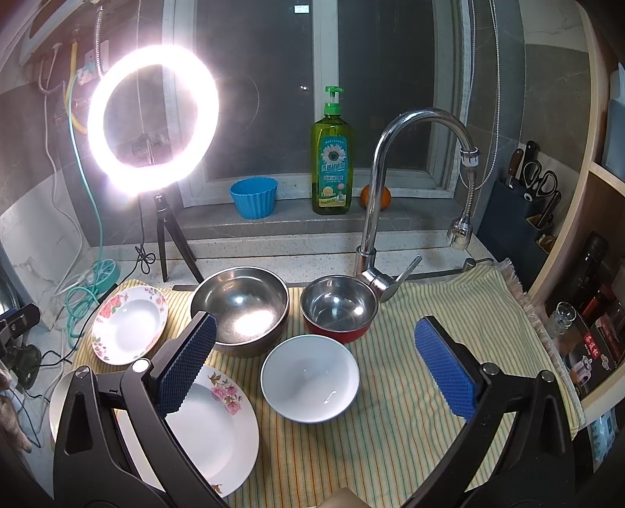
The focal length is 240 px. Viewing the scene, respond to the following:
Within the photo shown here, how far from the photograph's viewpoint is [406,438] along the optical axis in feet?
0.709

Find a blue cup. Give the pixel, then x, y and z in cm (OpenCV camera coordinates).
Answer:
(254,197), at (-13.0, -11.3, 51.4)

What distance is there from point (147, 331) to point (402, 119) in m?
0.563

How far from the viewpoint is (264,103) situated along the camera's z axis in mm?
524

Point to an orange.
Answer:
[385,198]

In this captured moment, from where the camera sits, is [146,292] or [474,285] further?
[474,285]

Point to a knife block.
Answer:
(520, 219)

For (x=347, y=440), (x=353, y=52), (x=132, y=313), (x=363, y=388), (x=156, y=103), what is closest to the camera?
(x=347, y=440)

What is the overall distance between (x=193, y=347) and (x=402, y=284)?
420 mm

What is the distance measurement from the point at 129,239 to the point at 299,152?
53.1cm

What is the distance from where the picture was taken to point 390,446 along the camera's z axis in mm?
210

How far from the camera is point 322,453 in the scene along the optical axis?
20.8cm

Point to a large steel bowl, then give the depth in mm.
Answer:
(241, 308), 363 mm

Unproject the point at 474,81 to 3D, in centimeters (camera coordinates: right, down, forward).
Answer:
(53.2, -55.0, 51.2)

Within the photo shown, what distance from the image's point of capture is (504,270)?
1.359 ft

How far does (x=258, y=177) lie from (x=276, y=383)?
0.492 metres

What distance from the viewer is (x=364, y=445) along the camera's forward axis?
21.5cm

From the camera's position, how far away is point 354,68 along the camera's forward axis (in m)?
0.503

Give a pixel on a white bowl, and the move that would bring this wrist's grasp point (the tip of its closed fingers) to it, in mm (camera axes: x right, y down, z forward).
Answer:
(310, 378), offset (-4, 130, 147)

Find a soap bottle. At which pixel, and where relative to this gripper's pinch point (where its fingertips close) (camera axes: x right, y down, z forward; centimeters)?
(331, 156), offset (4.0, -24.2, 38.4)

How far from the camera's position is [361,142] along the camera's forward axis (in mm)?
630

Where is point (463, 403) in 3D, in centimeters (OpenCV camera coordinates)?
(5.1, 5.2, 5.6)
